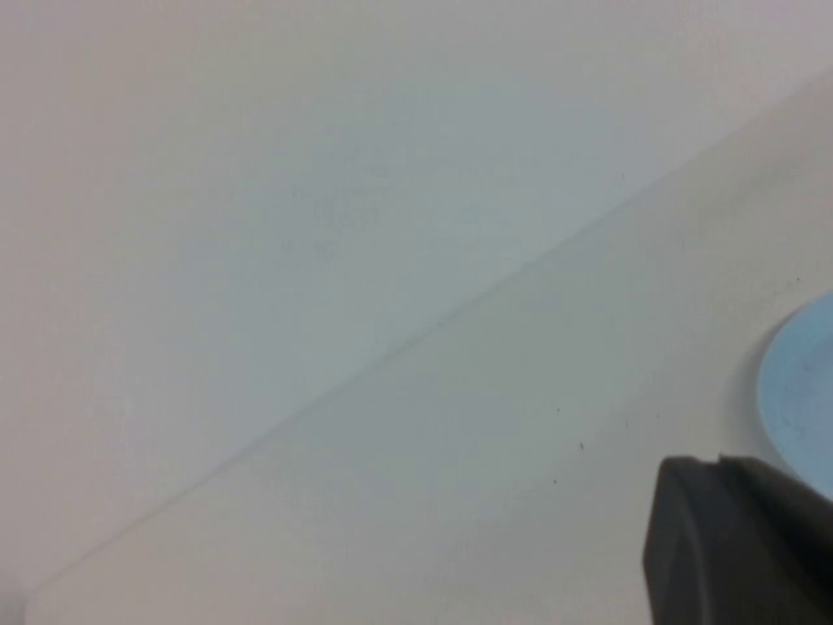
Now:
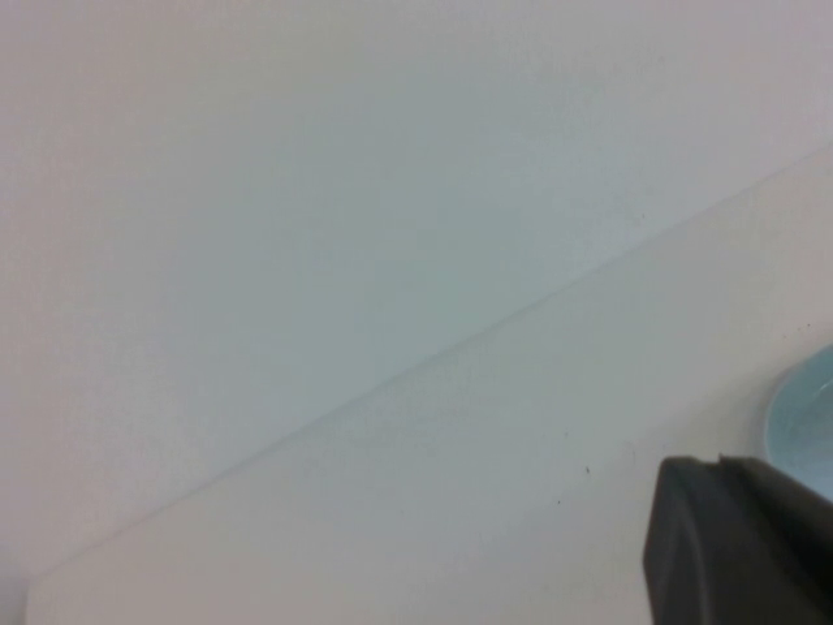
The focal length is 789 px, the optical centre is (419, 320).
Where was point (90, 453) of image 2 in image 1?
[74, 466]
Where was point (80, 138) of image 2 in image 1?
[27, 147]
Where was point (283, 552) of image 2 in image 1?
[279, 551]
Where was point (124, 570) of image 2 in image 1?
[120, 579]
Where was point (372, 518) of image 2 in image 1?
[367, 510]
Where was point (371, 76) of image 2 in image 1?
[329, 57]
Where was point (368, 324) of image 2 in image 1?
[348, 312]
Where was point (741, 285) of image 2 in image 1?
[725, 244]
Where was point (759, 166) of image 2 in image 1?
[737, 118]
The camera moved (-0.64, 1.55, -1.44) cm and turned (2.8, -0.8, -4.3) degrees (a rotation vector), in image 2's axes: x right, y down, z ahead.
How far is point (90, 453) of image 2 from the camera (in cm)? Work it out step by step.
Match in image 1: (74, 466)
Lens distortion: small
With the camera's turn undone = (74, 466) rotated by (-2.8, 0.8, 4.3) degrees = (72, 479)
Parallax in y = 479 − 453 = 26 px
Pixels from centre = 479 − 320 = 159 px
Depth = (focal length × move down − pixels from centre × move ahead) ÷ parallax = (789 × 1.55 − 159 × (-1.44)) ÷ 26 = (1222.95 − (-228.96)) ÷ 26 = 1451.91 ÷ 26 = 55.8 cm
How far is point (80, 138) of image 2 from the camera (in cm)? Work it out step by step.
Match in image 1: (27, 147)
Lens distortion: small
With the camera's turn undone = (27, 147) rotated by (-2.8, 0.8, 4.3) degrees = (57, 160)
Parallax in x = 57 − 80 = -23 px
Pixels from centre = 57 − 419 = -362 px
Depth = (focal length × move right − pixels from centre × move ahead) ÷ parallax = (789 × (-0.64) − (-362) × (-1.44)) ÷ (-23) = (-504.96 − 521.28) ÷ (-23) = -1026.24 ÷ (-23) = 44.6 cm
